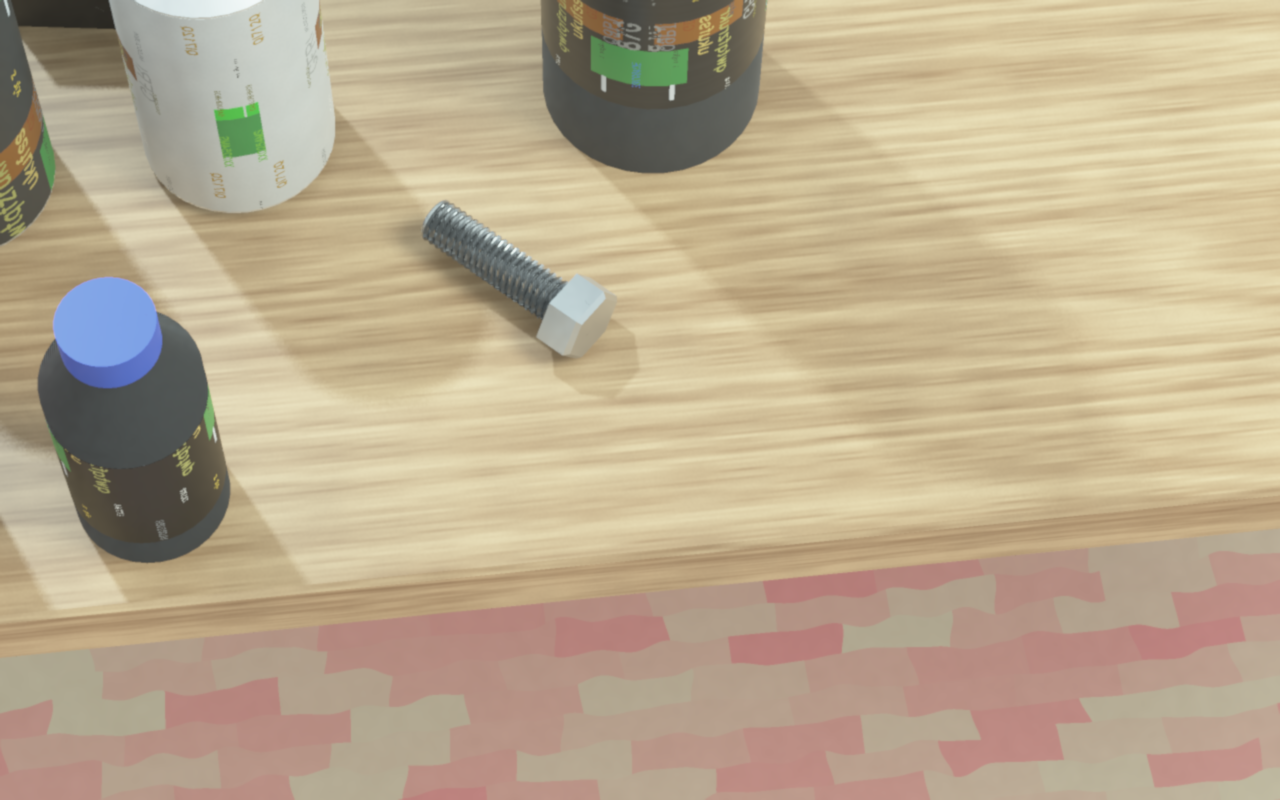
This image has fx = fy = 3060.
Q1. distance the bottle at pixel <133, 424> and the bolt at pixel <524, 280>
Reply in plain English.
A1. The Euclidean distance from the bottle at pixel <133, 424> to the bolt at pixel <524, 280> measures 159 mm.

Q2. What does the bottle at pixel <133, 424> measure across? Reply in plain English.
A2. The width of the bottle at pixel <133, 424> is 49 mm.

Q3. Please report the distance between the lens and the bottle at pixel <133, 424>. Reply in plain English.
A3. The bottle at pixel <133, 424> appears at a camera distance of 909 mm.

